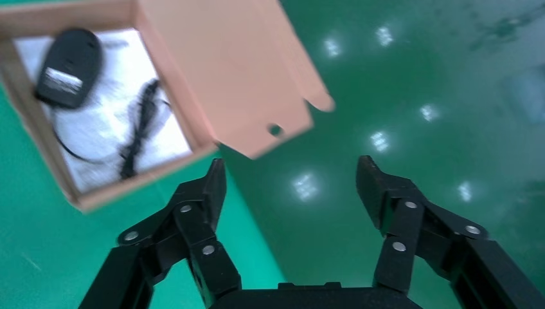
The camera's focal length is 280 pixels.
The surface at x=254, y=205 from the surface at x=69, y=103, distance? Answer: Roughly 11.3 in.
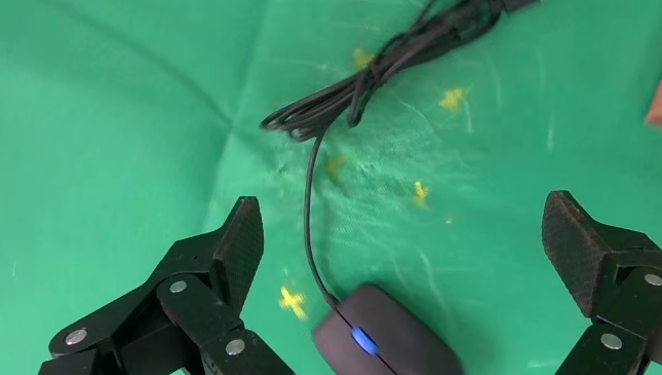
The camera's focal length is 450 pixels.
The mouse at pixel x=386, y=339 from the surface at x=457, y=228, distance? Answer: Roughly 3.2 in.
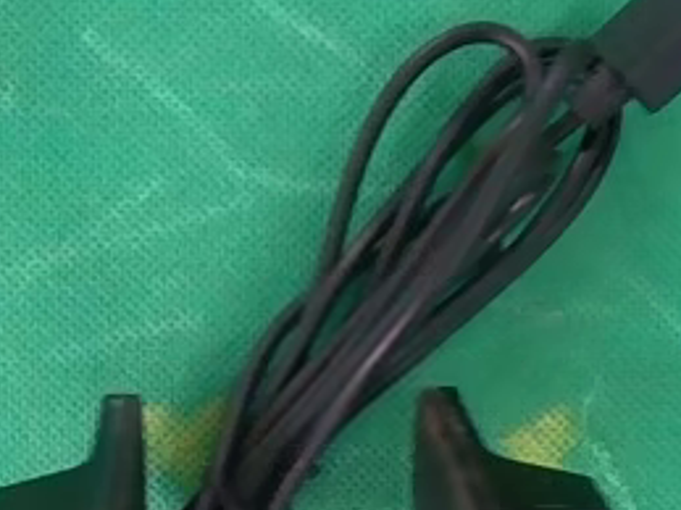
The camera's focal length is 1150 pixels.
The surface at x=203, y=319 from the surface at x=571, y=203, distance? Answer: Roughly 2.1 in.
